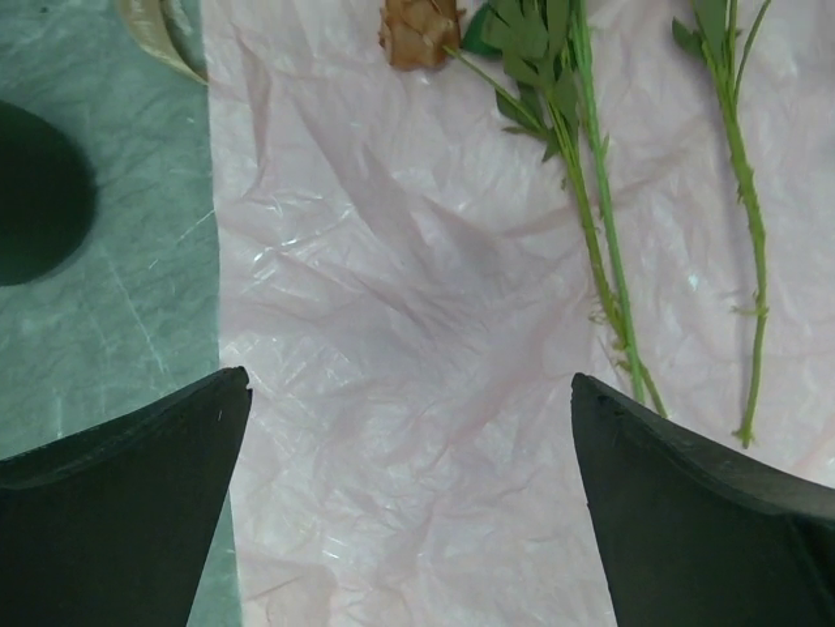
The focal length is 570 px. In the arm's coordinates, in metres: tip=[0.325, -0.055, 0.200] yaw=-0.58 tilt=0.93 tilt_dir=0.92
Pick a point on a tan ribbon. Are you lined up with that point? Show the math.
Tan ribbon: at (153, 33)
Spot straight below the gripper: (393, 359)
Error right in the image ≈ -0.138 m
Error up in the image ≈ 0.183 m
Image right, in the arm's axes = (cos(yaw), sin(yaw)) = (cos(-0.58), sin(-0.58)) = (0.836, -0.548)
Image up, in the arm's axes = (-sin(yaw), cos(yaw)) = (0.548, 0.836)
Move = error right * image right + error up * image up = -0.138 * (0.836, -0.548) + 0.183 * (0.548, 0.836) = (-0.015, 0.229) m
Goal = tip + move = (0.325, -0.055) + (-0.015, 0.229) = (0.310, 0.174) m
Distance to move = sqrt((-0.015)^2 + 0.229^2) = 0.229 m
Lined up (within 0.02 m)? 0.229 >= 0.02, so no
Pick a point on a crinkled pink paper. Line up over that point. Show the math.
Crinkled pink paper: at (410, 333)
Spot straight below the gripper: (393, 359)
Error right in the image ≈ 0.010 m
Error up in the image ≈ 0.016 m
Image right, in the arm's axes = (cos(yaw), sin(yaw)) = (cos(-0.58), sin(-0.58)) = (0.836, -0.548)
Image up, in the arm's axes = (-sin(yaw), cos(yaw)) = (0.548, 0.836)
Move = error right * image right + error up * image up = 0.010 * (0.836, -0.548) + 0.016 * (0.548, 0.836) = (0.017, 0.008) m
Goal = tip + move = (0.325, -0.055) + (0.017, 0.008) = (0.342, -0.047) m
Distance to move = sqrt(0.017^2 + 0.008^2) = 0.019 m
Already lined up (within 0.02 m)? 0.019 < 0.02, so yes
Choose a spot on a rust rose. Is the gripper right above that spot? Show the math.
Rust rose: at (418, 32)
Spot straight below the gripper: (393, 359)
Error right in the image ≈ 0.010 m
Error up in the image ≈ 0.178 m
Image right, in the arm's axes = (cos(yaw), sin(yaw)) = (cos(-0.58), sin(-0.58)) = (0.836, -0.548)
Image up, in the arm's axes = (-sin(yaw), cos(yaw)) = (0.548, 0.836)
Move = error right * image right + error up * image up = 0.010 * (0.836, -0.548) + 0.178 * (0.548, 0.836) = (0.106, 0.143) m
Goal = tip + move = (0.325, -0.055) + (0.106, 0.143) = (0.431, 0.088) m
Distance to move = sqrt(0.106^2 + 0.143^2) = 0.178 m
Lined up (within 0.02 m)? 0.178 >= 0.02, so no
